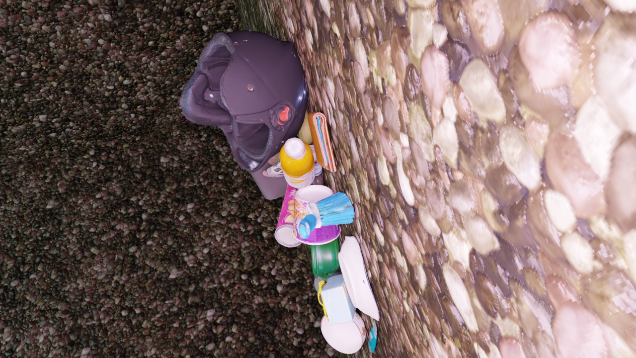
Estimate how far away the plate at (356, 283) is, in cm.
90.1
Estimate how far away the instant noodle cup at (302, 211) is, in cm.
99.1
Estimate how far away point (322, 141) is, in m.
0.814
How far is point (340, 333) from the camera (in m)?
1.074
